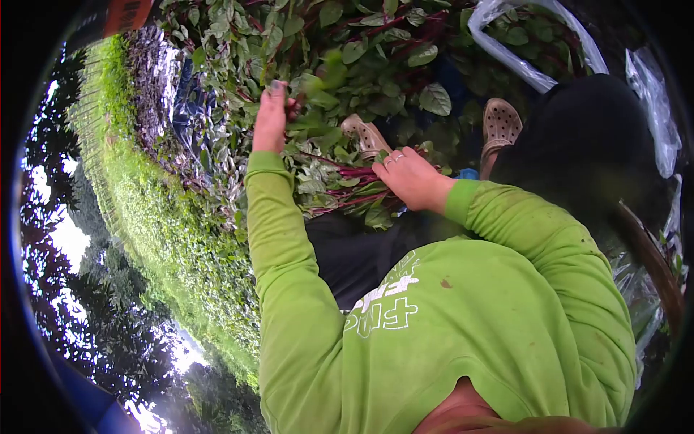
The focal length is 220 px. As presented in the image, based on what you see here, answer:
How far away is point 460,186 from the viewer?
29.7cm

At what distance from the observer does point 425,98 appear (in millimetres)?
480

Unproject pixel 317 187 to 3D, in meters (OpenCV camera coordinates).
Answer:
(-0.105, -0.067, 0.550)

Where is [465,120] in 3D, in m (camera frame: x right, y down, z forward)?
(0.274, -0.242, 0.489)

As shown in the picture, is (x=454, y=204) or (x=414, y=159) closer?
(x=454, y=204)

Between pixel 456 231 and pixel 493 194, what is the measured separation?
0.107 m

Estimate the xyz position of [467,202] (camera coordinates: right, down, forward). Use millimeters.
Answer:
(152, -17, 287)

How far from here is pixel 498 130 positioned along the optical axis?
1.416ft

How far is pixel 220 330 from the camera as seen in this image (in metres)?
4.670

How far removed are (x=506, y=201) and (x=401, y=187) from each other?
0.194m

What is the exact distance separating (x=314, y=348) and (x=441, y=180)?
0.301m

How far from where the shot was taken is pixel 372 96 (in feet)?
1.713

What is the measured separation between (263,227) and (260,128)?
0.163m

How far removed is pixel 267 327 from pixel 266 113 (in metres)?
0.327

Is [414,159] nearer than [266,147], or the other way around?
[266,147]

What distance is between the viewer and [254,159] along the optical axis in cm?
32.6

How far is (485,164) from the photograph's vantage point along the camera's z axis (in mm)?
475

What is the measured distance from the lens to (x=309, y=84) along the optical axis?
1.033 ft

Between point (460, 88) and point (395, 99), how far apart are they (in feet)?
0.572

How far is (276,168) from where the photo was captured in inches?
13.10
